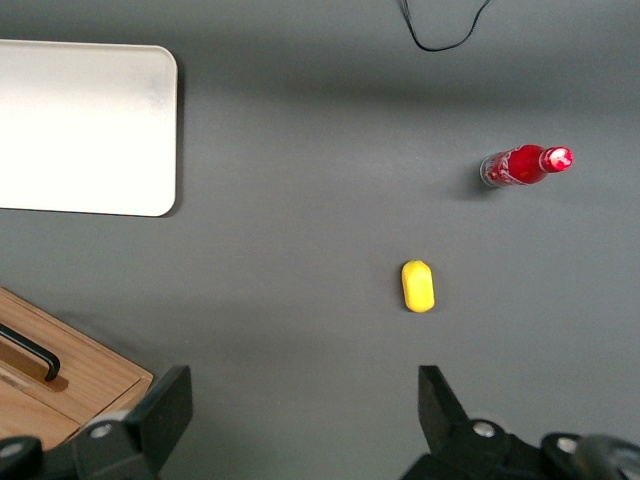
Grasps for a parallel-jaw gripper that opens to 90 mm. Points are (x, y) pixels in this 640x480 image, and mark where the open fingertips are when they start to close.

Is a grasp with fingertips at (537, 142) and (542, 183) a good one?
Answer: Yes

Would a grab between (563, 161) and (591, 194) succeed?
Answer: No

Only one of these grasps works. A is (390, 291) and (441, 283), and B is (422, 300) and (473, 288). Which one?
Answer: A

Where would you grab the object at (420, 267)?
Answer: [[396, 288], [435, 282]]

